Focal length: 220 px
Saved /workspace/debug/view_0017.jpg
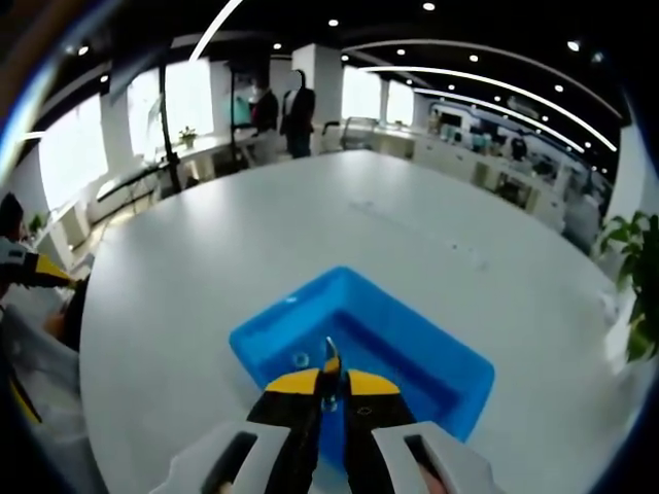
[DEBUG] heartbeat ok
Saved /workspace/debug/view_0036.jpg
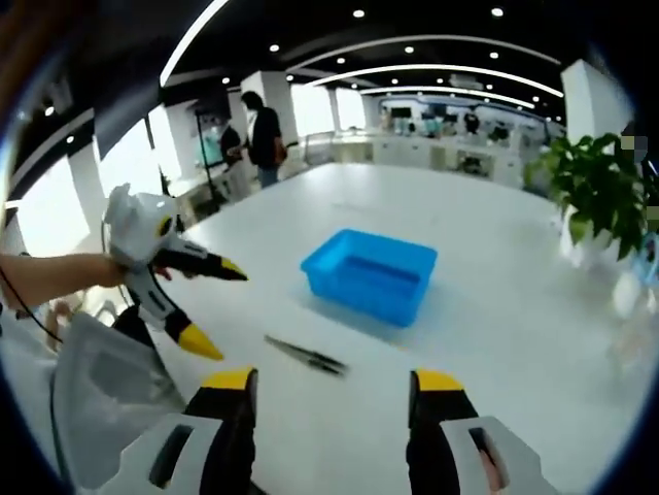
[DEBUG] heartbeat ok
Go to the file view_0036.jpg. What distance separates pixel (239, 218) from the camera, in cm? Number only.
66.8
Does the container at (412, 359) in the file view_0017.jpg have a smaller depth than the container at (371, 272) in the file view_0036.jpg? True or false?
True
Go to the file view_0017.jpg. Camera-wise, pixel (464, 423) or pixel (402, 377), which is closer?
pixel (464, 423)
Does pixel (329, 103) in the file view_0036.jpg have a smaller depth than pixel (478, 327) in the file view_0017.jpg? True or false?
False
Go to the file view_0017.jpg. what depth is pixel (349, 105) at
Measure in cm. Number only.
362.5
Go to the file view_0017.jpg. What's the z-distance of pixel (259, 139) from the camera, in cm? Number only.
178.0
